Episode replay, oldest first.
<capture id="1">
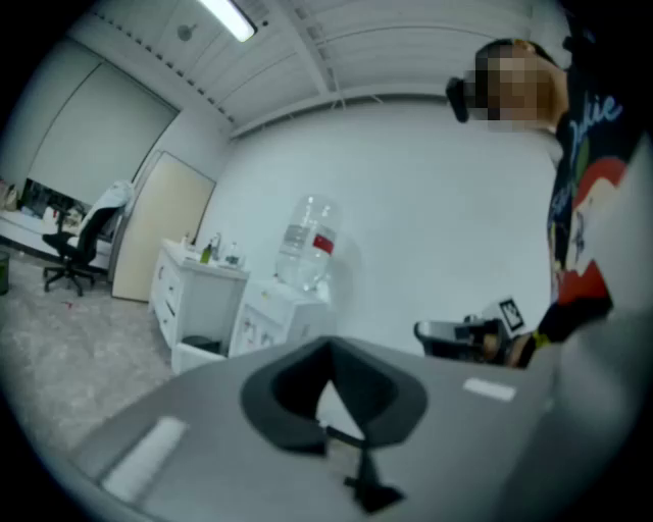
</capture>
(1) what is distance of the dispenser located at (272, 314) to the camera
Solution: 54.7 centimetres
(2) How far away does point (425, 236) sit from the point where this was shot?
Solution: 72.4 centimetres
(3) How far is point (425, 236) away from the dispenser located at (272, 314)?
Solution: 81.3 centimetres
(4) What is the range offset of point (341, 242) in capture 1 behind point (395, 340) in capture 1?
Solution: 22.8 centimetres
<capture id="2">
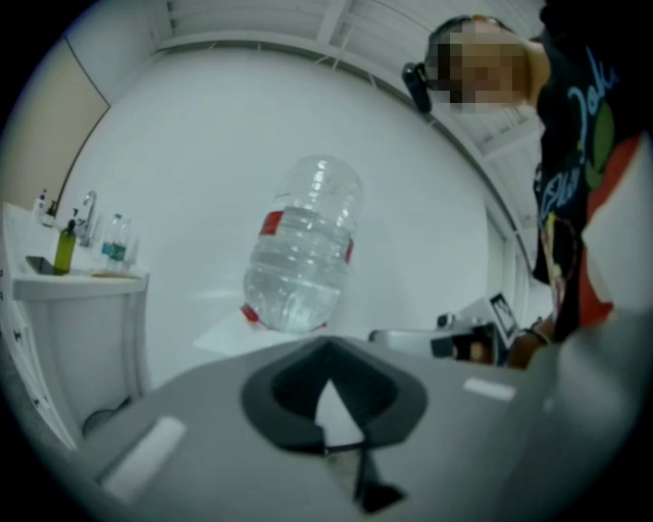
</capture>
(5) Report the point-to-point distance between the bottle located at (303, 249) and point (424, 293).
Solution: 77.0 centimetres
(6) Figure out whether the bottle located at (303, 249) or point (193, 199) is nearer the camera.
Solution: the bottle located at (303, 249)
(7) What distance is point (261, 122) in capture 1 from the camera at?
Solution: 165.0 centimetres
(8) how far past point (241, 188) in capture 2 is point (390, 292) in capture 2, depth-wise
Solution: 15.0 centimetres
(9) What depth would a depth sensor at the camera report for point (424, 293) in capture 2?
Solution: 76.2 centimetres
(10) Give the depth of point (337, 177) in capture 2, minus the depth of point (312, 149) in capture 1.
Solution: -87.3 centimetres
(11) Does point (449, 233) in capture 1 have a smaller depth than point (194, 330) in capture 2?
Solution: no
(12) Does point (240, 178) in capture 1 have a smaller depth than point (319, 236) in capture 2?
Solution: no
